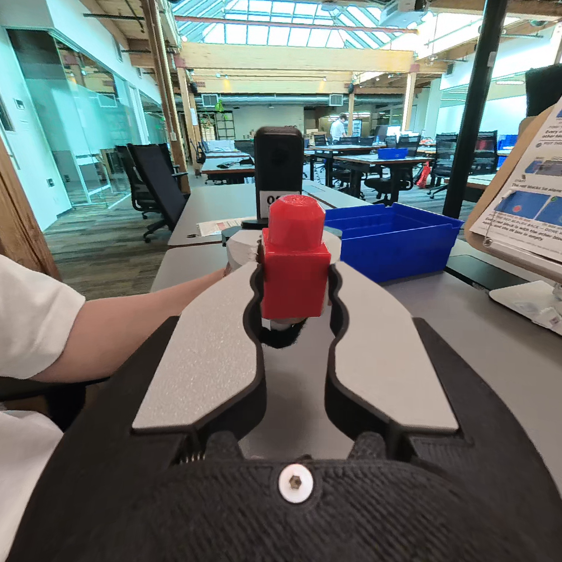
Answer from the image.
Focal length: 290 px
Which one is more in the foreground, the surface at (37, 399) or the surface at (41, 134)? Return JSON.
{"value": "surface at (37, 399)"}
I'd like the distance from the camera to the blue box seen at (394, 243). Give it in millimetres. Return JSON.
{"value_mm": 501}
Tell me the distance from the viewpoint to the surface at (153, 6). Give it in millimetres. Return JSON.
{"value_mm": 4067}
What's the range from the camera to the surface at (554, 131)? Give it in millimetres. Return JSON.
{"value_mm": 391}
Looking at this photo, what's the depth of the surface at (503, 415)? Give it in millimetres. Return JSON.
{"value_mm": 62}
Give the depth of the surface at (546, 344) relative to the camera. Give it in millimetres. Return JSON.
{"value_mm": 361}
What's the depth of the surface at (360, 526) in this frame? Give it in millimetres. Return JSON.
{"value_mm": 44}
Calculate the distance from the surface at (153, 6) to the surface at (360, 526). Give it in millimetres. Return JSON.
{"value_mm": 5778}
